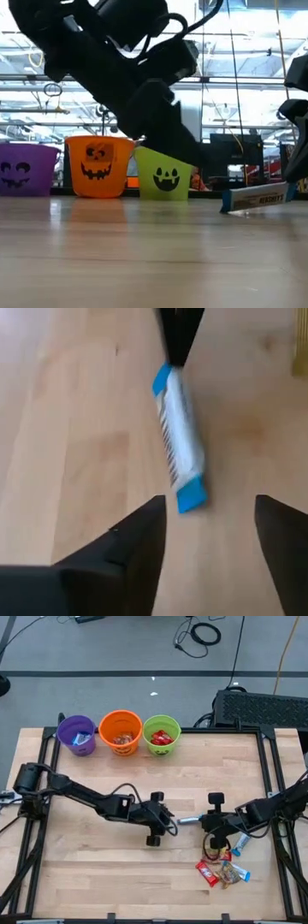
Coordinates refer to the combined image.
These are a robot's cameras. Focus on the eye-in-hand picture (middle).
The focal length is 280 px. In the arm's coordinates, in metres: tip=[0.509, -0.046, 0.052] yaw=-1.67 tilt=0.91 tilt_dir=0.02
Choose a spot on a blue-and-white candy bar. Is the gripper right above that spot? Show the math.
Blue-and-white candy bar: at (179, 436)
Where the gripper would land: (219, 547)
Offset right in the picture: about -0.018 m
Offset up in the picture: about 0.057 m
Picture right, in the arm's axes = (cos(yaw), sin(yaw)) = (cos(-1.67), sin(-1.67)) = (-0.099, -0.995)
Picture up, in the arm's axes = (-sin(yaw), cos(yaw)) = (0.995, -0.099)
Move = offset right * picture right + offset up * picture up = -0.018 * (-0.099, -0.995) + 0.057 * (0.995, -0.099) = (0.058, 0.012) m
New position = tip + move = (0.509, -0.046) + (0.058, 0.012) = (0.567, -0.034) m
Distance to move = sqrt(0.058^2 + 0.012^2) = 0.059 m
Lined up (within 0.02 m)? 0.059 >= 0.02, so no
